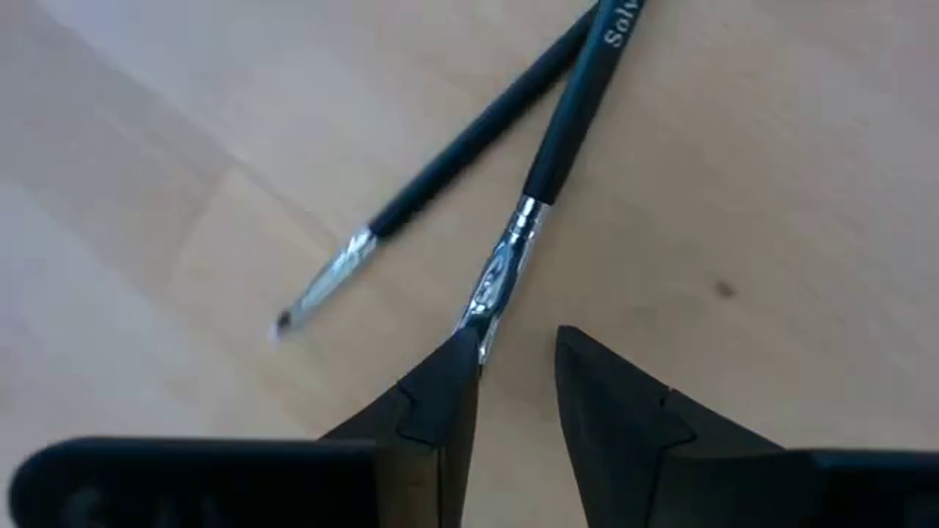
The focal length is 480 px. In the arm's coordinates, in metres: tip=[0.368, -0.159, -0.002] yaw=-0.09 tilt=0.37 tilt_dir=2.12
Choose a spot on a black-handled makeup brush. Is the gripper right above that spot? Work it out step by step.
Black-handled makeup brush: at (550, 162)
Where the gripper would land: (524, 340)
Gap right in the image ≈ 0.007 m
Gap up in the image ≈ 0.044 m
Image right, in the arm's axes = (cos(yaw), sin(yaw)) = (cos(-0.09), sin(-0.09)) = (0.996, -0.090)
Image up, in the arm's axes = (-sin(yaw), cos(yaw)) = (0.090, 0.996)
Move = gap right * image right + gap up * image up = 0.007 * (0.996, -0.090) + 0.044 * (0.090, 0.996) = (0.011, 0.043) m
Target = tip + move = (0.368, -0.159) + (0.011, 0.043) = (0.379, -0.116) m
Distance to move = sqrt(0.011^2 + 0.043^2) = 0.044 m
Lined up (within 0.02 m)? 0.044 >= 0.02, so no
